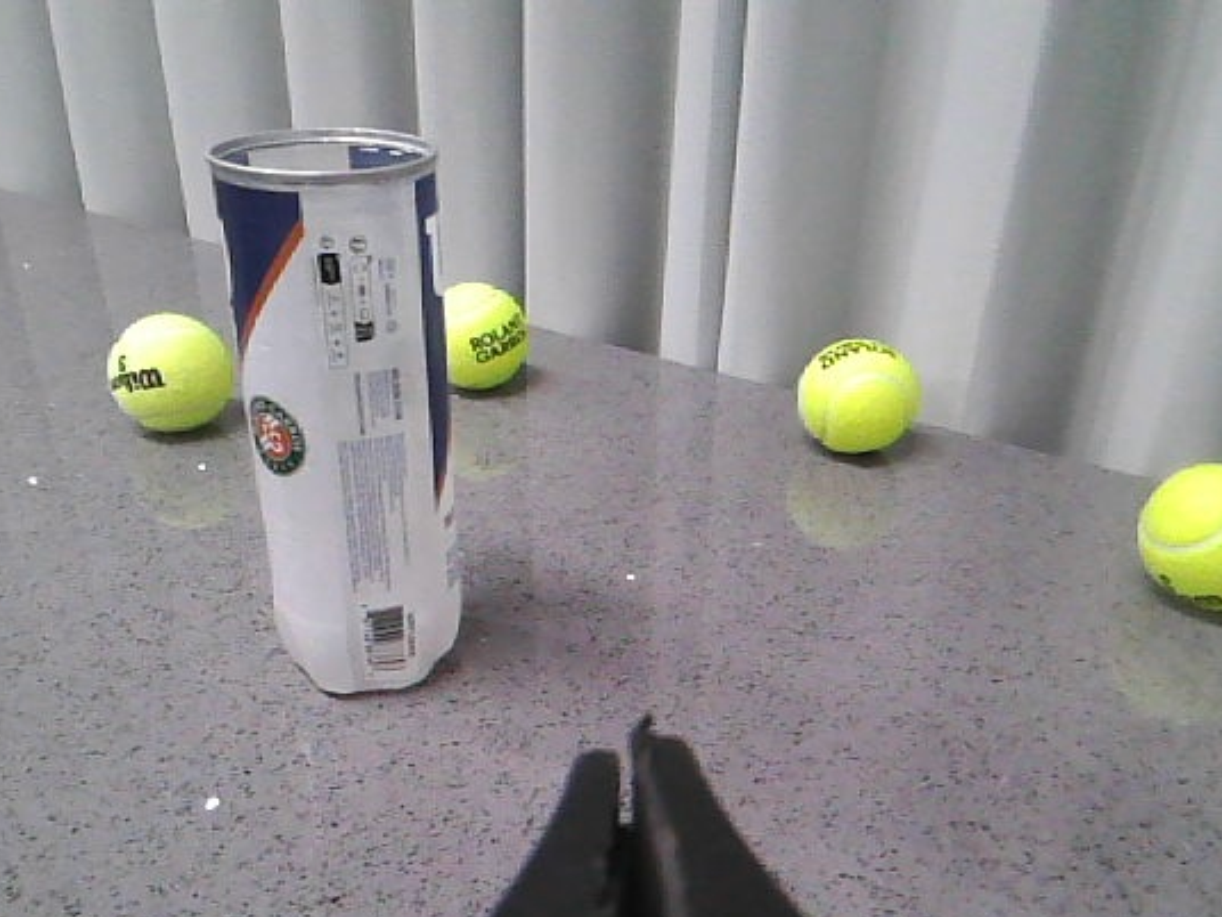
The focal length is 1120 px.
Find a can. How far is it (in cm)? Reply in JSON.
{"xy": [329, 211], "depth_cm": 35.0}
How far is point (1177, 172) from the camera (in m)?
0.612
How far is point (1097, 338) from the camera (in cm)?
67.3
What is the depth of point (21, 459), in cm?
61.8
